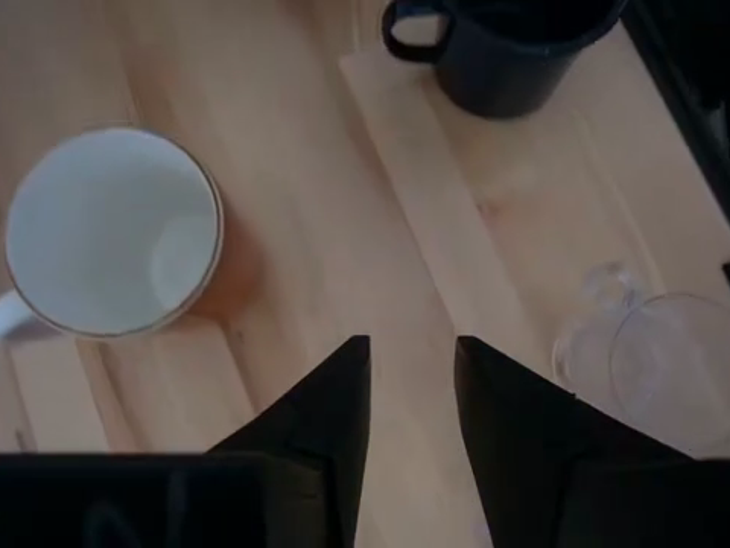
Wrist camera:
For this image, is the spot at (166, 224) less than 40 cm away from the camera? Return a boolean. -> true
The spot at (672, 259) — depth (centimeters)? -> 31.7 cm
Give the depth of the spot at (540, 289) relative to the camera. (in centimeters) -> 31.6 cm
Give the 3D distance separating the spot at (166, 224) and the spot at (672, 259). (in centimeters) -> 30.6 cm
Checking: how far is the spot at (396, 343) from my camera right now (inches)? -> 12.3 in
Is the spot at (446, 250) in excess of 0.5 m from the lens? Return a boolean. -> false
